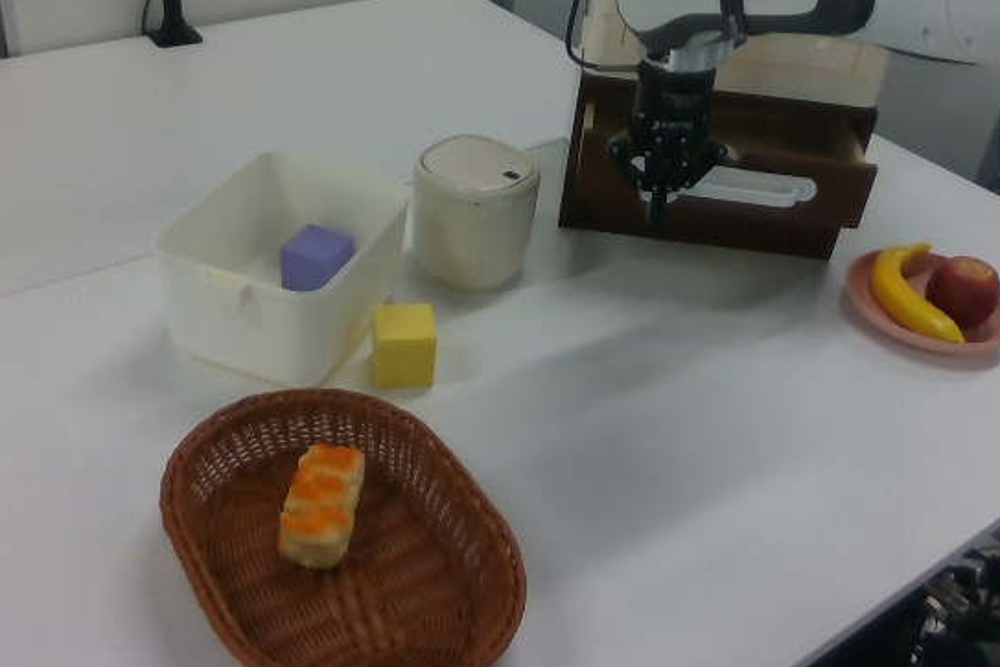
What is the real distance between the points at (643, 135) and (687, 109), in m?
0.057
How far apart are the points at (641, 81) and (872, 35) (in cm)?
33.9
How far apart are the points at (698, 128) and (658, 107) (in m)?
0.060
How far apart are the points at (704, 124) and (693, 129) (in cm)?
1.2
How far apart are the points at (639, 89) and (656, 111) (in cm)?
3.1
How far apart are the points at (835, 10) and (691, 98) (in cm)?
30.5
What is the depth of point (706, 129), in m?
1.124
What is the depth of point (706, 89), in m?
1.081
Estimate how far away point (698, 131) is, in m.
1.125
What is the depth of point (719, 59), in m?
1.063
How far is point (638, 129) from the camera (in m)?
1.119
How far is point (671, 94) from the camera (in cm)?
107.6
